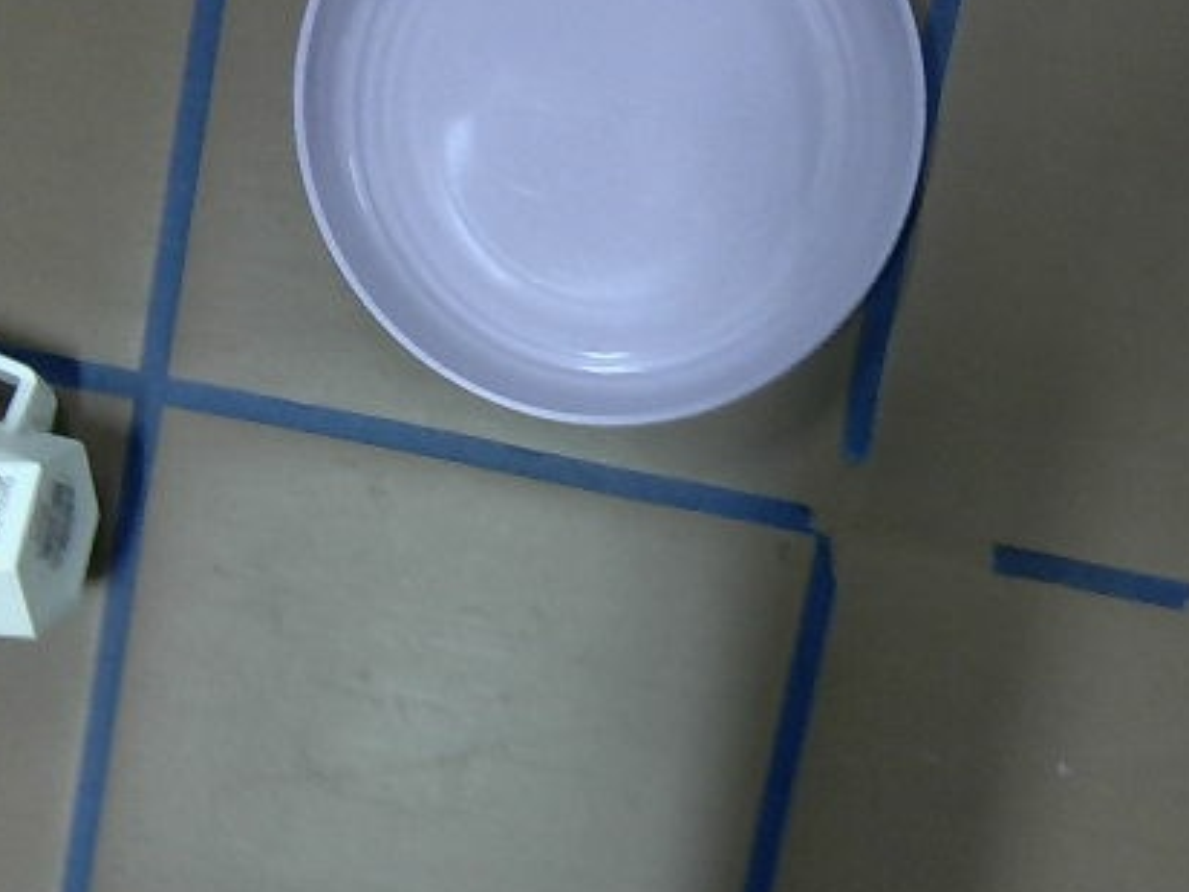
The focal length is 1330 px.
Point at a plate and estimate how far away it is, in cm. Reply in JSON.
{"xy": [613, 56], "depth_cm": 44.1}
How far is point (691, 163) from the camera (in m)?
0.444
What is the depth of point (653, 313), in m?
0.449
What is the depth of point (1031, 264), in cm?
45.3
